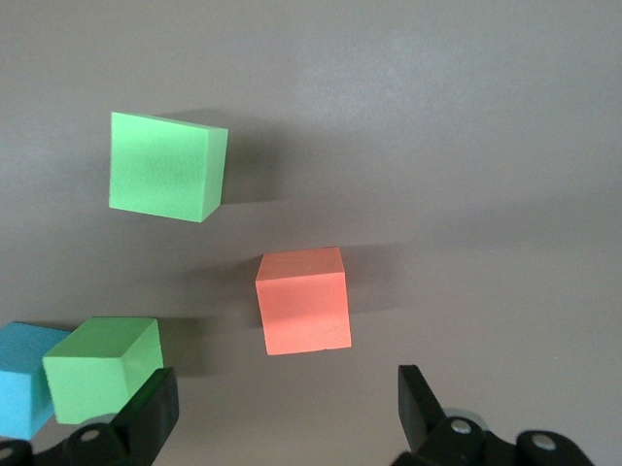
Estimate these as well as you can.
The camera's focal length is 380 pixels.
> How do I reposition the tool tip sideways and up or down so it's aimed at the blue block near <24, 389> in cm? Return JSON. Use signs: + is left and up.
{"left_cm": 20.7, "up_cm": -7.2}
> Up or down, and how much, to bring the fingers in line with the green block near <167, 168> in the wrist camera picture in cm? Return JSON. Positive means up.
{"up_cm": 9.2}
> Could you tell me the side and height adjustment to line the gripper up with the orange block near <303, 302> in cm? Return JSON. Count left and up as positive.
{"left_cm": -0.5, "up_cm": 0.1}
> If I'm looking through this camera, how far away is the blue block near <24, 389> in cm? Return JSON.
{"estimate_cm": 28.3}
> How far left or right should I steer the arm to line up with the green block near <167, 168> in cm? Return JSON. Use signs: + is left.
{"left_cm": 8.0}
